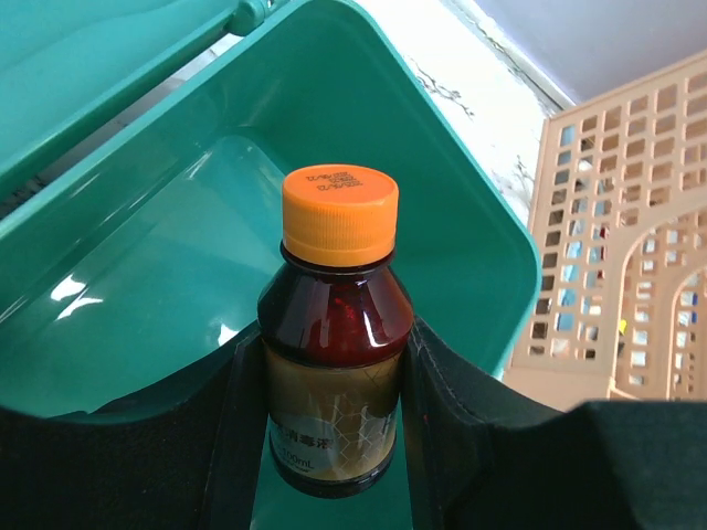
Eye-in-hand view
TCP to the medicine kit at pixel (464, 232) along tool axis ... 2.8 in.
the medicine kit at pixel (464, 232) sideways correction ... Right by 2.4 in.
